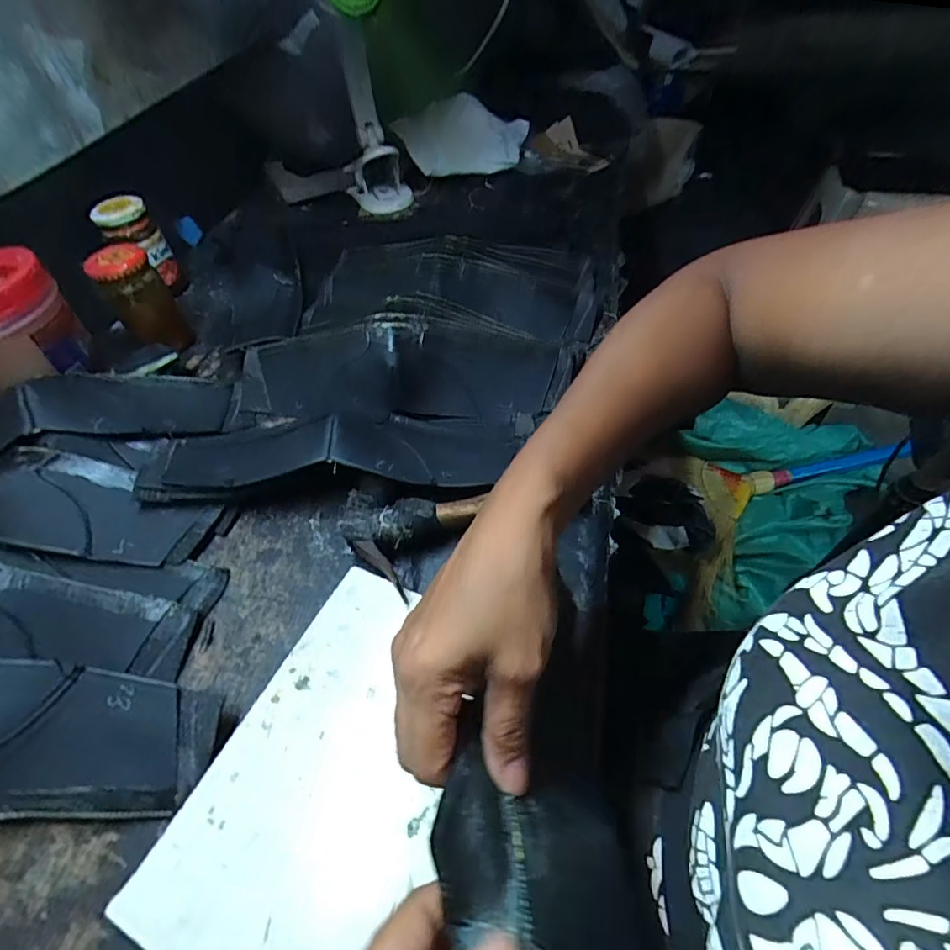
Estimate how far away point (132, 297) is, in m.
0.524
